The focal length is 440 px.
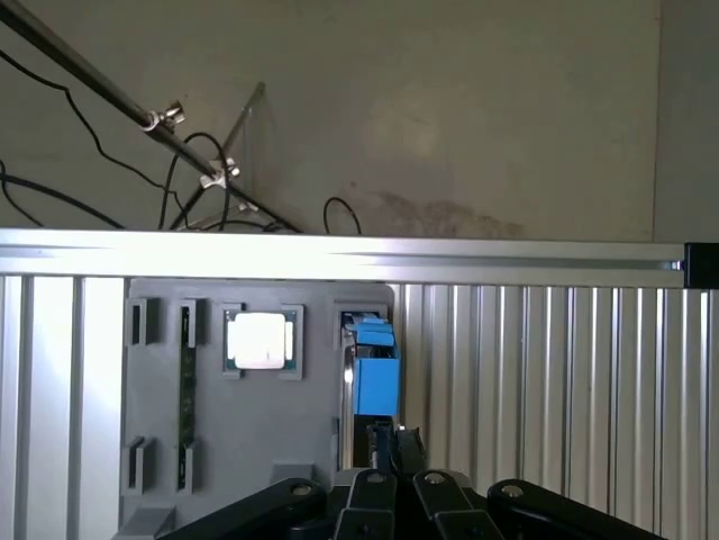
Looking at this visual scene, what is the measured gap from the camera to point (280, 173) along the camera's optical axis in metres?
1.184

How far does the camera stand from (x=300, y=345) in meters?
0.337

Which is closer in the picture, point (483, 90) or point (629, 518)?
point (629, 518)

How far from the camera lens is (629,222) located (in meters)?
1.225

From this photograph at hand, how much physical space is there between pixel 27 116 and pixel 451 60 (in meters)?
1.157

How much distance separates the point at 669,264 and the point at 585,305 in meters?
0.083

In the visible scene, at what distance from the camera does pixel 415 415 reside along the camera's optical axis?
0.361 m

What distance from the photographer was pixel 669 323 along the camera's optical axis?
1.227ft

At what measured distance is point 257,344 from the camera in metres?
0.333

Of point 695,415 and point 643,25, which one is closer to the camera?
point 695,415

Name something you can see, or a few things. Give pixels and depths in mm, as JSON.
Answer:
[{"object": "disk", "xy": [374, 383], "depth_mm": 200}, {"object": "small square silver chip", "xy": [260, 340], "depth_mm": 333}]

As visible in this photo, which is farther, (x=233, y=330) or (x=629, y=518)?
(x=629, y=518)

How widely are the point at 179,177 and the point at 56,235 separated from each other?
899 mm

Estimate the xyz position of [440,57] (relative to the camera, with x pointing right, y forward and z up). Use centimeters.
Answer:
(22.8, 121.8, 60.2)

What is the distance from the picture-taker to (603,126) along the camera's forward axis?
1233 millimetres

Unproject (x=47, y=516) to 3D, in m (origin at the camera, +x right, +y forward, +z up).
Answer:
(-0.245, 0.344, -0.190)

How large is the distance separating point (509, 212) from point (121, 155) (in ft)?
3.474

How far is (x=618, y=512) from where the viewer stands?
36.9cm
